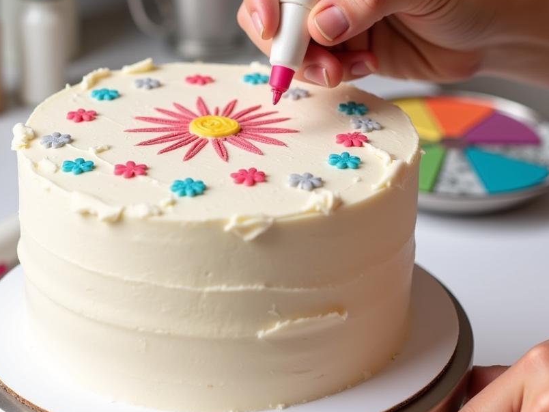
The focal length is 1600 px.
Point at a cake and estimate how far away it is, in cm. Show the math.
Position in the image: (216, 236)
Edges: (20, 219), (412, 253)
Size in pixels = sqrt((412 - 20)^2 + (253 - 219)^2) = 393 px
Physical size ≈ 15.6 cm
Distance = focal length * physical size / size in pixels = 1600 * 15.6 / 393 = 63.5 cm
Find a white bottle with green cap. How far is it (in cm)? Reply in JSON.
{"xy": [42, 16], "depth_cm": 98.0}
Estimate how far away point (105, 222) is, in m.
0.619
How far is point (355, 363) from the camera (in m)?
0.650
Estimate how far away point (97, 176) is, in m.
0.640
